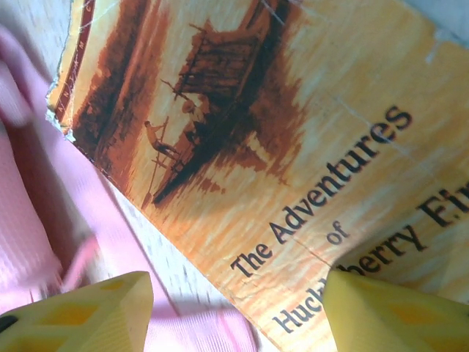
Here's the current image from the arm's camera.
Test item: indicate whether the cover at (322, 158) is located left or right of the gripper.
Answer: right
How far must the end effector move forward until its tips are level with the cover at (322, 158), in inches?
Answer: 0.4 in
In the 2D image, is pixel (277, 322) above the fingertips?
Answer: no
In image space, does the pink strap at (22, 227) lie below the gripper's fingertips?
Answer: no
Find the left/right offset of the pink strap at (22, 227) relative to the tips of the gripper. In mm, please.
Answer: left by 110 mm
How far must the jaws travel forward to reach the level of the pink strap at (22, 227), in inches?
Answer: 2.0 in
